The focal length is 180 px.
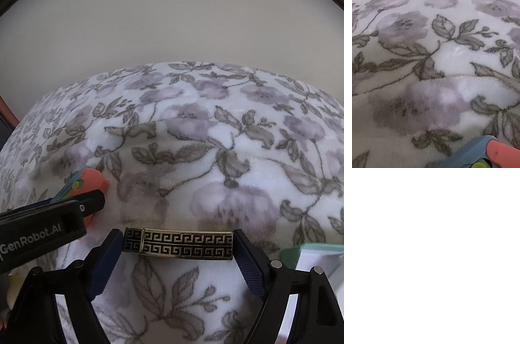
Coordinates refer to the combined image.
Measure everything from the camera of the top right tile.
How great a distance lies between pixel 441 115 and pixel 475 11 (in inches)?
6.29

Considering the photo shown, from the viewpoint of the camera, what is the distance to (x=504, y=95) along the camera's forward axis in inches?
5.81

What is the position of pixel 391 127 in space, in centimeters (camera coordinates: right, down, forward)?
(-3.5, 3.2, 13.7)

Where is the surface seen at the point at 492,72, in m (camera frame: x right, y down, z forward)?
(0.051, -0.012, 0.166)

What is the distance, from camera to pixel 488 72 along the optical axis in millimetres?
166

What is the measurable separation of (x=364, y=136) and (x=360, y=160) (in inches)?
0.76

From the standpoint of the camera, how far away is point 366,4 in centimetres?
25.8

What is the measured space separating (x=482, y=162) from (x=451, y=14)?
0.187 meters

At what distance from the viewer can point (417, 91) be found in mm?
145

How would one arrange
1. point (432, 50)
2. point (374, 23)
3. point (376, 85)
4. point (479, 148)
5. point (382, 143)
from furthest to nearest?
point (374, 23) → point (432, 50) → point (376, 85) → point (382, 143) → point (479, 148)

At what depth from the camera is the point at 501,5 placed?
247mm

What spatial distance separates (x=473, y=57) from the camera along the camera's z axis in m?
0.178

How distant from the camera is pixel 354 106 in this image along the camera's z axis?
0.475 ft

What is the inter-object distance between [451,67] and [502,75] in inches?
1.85

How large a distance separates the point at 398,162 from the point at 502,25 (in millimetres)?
193

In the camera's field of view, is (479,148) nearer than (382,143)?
Yes

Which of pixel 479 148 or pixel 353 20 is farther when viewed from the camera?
pixel 353 20

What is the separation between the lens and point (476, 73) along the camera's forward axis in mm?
165

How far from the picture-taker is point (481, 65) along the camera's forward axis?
171 mm

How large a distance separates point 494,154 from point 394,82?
10.5 centimetres

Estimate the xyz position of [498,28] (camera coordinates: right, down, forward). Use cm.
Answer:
(7.2, -7.2, 21.0)

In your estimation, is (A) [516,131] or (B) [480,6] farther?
(B) [480,6]

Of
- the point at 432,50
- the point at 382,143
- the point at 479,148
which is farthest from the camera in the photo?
the point at 432,50
